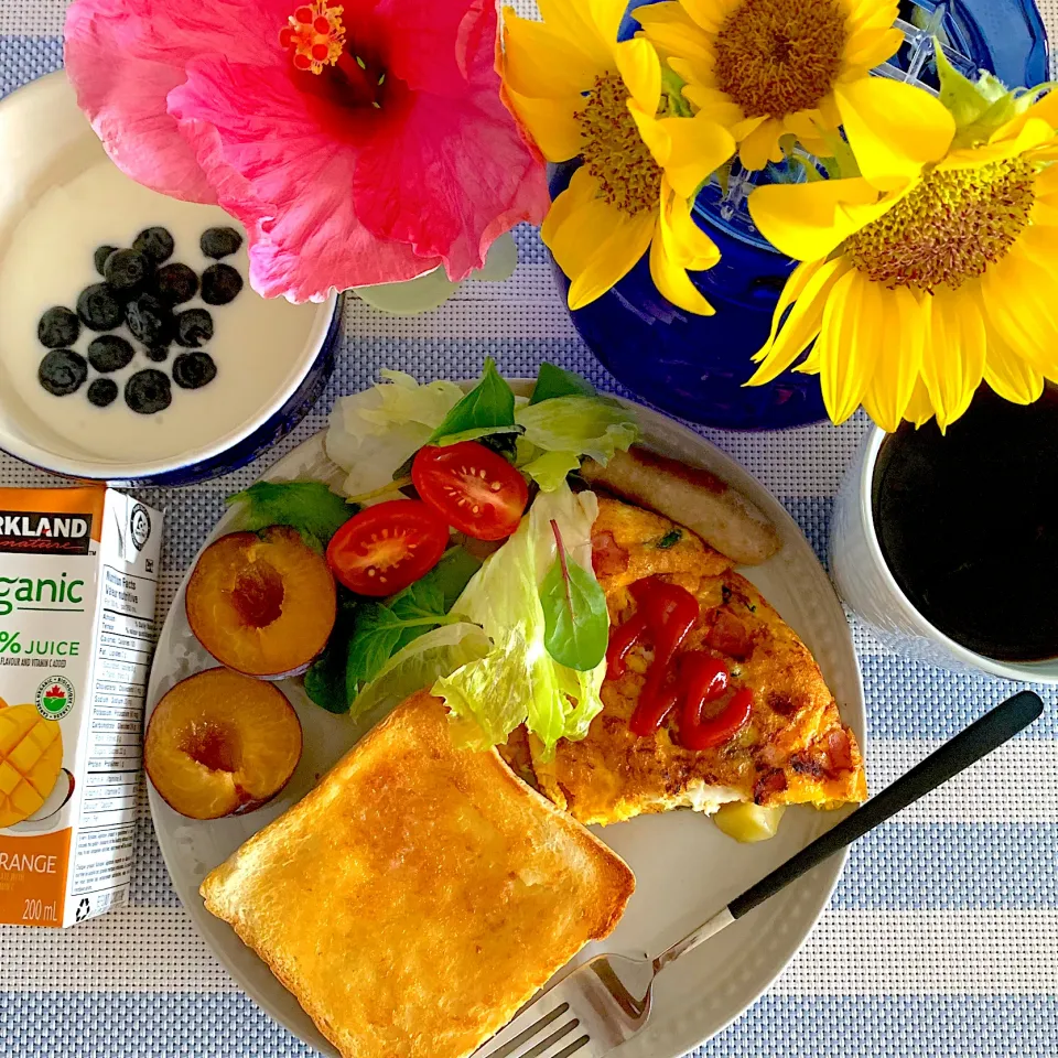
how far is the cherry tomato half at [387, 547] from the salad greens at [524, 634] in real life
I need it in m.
The straight-line distance between the salad greens at [524, 634] and the cherry tomato half at [387, 547] is 0.050 m.

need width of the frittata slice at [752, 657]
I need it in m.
The physical width of the frittata slice at [752, 657] comes out to 0.095 m.

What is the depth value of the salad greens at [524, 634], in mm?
The camera sees the salad greens at [524, 634] at a depth of 481 mm.

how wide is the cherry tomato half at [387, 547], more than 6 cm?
no

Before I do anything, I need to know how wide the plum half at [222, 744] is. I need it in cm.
The plum half at [222, 744] has a width of 5.0 cm.

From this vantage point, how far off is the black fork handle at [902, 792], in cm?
The depth of the black fork handle at [902, 792] is 47.1 cm.

